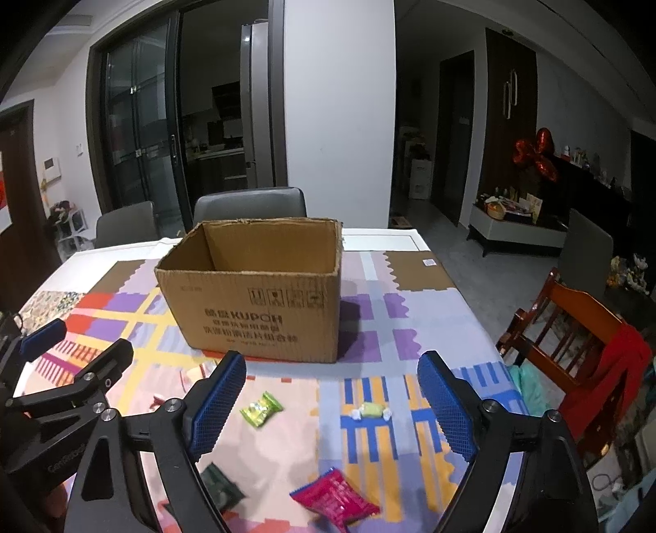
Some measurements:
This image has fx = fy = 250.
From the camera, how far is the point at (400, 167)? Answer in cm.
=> Roughly 331.8 cm.
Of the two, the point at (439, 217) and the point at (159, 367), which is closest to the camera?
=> Closer: the point at (159, 367)
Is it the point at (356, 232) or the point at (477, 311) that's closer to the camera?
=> The point at (356, 232) is nearer.
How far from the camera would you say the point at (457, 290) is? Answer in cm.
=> 46.8 cm from the camera.
